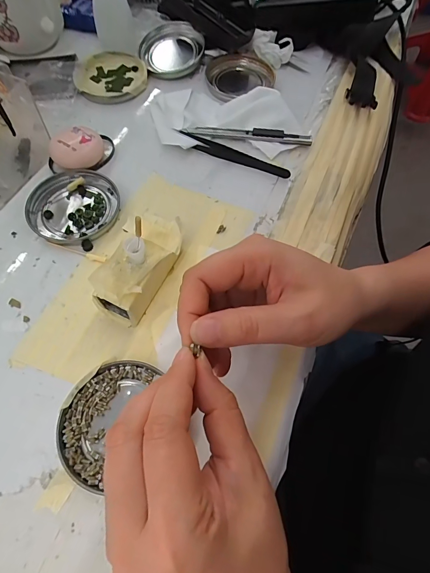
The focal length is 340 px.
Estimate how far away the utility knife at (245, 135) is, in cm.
34.6
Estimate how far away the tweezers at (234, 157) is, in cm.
33.4
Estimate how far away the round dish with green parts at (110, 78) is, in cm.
38.1
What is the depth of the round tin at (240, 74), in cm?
39.7
